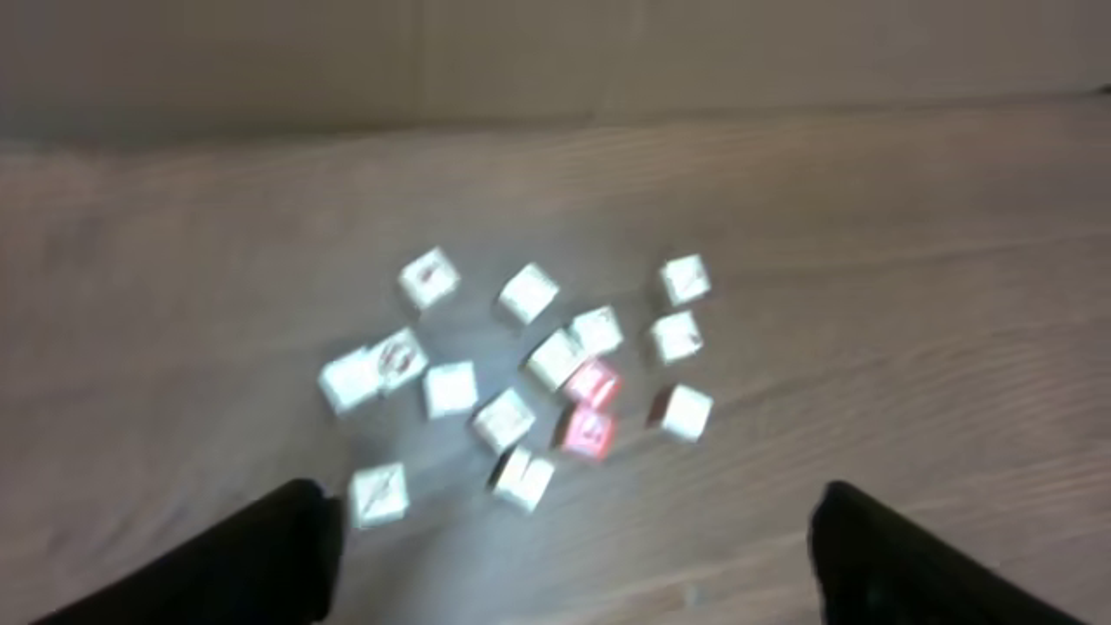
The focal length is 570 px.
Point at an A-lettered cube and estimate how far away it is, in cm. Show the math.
Pixel: (379, 495)
Opposite edges: (349, 501), (405, 491)
Apparent size = √((405 − 349)² + (501 − 491)²) = 57 px
True size ≈ 3.5 cm
Distance = focal length × true size / apparent size = 570 × 3.5 / 57 = 35.0 cm
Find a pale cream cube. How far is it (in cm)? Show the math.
Pixel: (530, 292)
Opposite edges: (511, 311), (545, 276)
Apparent size = √((545 − 511)² + (311 − 276)²) = 49 px
True size ≈ 3.6 cm
Distance = focal length × true size / apparent size = 570 × 3.6 / 49 = 41.9 cm
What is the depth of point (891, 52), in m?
0.486
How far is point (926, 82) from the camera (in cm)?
55.4
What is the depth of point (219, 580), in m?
0.071
